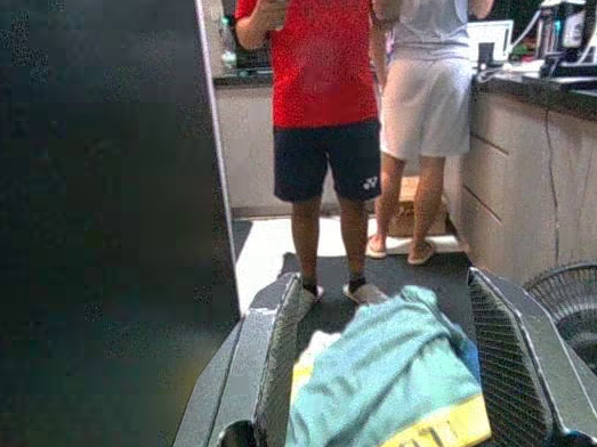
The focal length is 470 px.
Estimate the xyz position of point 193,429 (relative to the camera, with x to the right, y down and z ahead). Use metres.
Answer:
(-0.016, 0.031, 0.070)

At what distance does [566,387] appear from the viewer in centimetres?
6.8

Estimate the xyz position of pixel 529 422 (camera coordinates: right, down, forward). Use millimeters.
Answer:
(36, 31, 70)

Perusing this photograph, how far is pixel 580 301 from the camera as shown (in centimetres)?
73.4

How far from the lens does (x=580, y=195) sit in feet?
3.650

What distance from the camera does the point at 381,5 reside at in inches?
47.84

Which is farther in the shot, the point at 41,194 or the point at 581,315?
the point at 581,315

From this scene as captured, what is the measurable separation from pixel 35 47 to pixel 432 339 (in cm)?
44.3

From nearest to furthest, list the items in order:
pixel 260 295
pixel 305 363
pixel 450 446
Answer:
1. pixel 260 295
2. pixel 450 446
3. pixel 305 363

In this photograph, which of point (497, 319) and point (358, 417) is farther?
point (358, 417)

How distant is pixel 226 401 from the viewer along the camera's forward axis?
0.238 feet

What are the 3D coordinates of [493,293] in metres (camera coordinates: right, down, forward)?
(0.039, 0.014, 0.091)

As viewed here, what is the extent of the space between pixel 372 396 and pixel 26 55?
403 mm

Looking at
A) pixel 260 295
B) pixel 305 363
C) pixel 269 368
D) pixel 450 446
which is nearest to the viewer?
pixel 269 368

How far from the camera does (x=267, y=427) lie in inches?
2.82

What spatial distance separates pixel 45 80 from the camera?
0.233 metres

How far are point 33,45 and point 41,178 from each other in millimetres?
62

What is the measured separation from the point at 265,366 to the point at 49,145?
0.679 feet

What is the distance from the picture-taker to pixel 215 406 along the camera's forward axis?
0.237 feet

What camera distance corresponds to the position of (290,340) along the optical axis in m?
0.093

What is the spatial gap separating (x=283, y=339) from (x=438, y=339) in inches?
18.22

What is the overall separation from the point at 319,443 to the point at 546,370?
0.418m

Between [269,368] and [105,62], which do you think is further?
[105,62]
